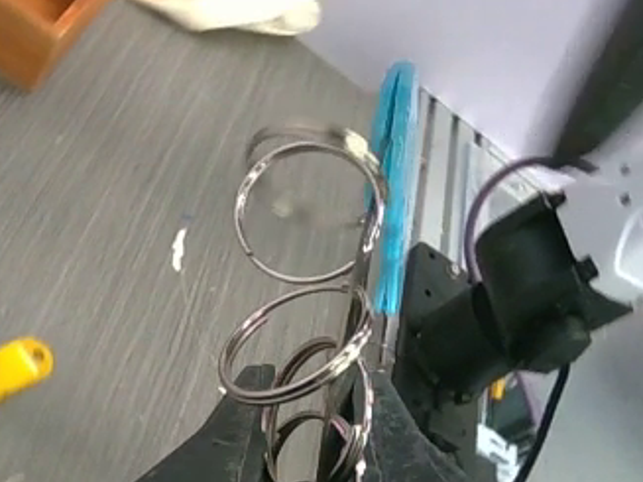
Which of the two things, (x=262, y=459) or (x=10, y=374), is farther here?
(x=10, y=374)

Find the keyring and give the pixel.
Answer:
(297, 337)

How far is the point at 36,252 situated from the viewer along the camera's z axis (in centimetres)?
39.5

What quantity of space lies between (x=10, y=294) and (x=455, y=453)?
285 millimetres

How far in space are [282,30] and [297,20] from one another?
0.054ft

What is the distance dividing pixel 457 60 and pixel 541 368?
366mm

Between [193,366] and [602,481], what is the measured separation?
1.158ft

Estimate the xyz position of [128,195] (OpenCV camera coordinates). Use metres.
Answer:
(-0.113, -0.026, 0.455)

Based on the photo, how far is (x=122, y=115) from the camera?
48.9 centimetres

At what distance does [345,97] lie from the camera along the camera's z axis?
0.663 meters

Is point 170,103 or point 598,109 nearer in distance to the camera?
point 598,109

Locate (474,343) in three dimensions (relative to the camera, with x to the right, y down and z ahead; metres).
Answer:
(0.097, 0.065, 0.483)

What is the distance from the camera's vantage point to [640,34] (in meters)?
0.110

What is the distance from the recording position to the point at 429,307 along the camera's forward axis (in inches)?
21.72

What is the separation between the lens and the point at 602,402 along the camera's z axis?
0.643 metres

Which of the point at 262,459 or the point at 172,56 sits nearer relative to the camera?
the point at 262,459

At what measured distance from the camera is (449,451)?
0.485 meters

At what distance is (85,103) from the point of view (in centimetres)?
47.5
